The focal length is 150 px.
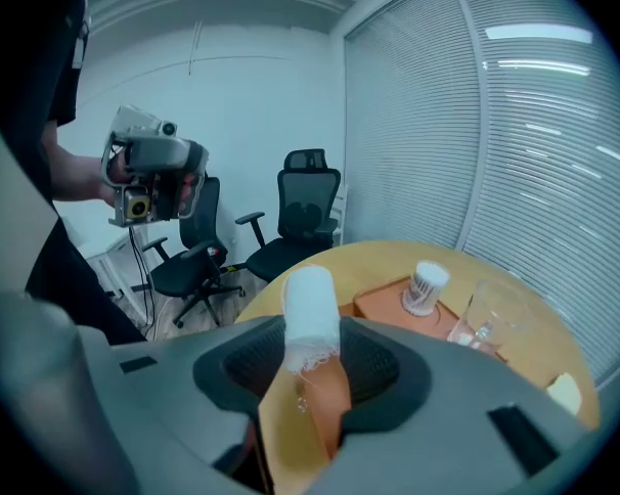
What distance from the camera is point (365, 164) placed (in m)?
1.089

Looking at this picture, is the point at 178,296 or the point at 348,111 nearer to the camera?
the point at 178,296

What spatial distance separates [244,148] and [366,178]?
107.8cm

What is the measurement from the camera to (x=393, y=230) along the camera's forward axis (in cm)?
101.2

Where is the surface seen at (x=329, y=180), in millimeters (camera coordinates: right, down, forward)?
(141, -479, 1042)

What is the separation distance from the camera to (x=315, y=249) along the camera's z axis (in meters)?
1.160

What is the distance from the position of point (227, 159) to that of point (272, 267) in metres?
1.030

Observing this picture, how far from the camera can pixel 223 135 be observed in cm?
104.2

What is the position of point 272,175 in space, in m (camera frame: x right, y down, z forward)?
(-0.351, -0.668, 1.336)

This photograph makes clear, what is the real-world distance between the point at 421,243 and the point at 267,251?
98.0 cm

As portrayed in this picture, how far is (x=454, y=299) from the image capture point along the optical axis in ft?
1.018

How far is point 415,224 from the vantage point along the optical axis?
834 millimetres

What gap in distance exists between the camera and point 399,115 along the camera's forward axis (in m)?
0.685

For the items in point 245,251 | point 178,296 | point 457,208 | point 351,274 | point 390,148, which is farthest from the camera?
point 245,251

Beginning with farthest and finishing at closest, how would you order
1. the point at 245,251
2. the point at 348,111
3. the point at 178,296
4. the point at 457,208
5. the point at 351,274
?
1. the point at 245,251
2. the point at 348,111
3. the point at 178,296
4. the point at 457,208
5. the point at 351,274

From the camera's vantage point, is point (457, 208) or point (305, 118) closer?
point (457, 208)

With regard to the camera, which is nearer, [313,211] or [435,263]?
[435,263]

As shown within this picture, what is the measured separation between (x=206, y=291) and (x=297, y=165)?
1263 mm

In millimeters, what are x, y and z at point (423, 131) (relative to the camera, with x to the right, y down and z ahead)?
(622, -639, 604)

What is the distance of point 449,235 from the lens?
2.123 ft

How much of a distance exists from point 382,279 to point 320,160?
3.099 feet

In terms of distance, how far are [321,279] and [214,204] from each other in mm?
1166

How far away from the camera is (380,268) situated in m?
0.449
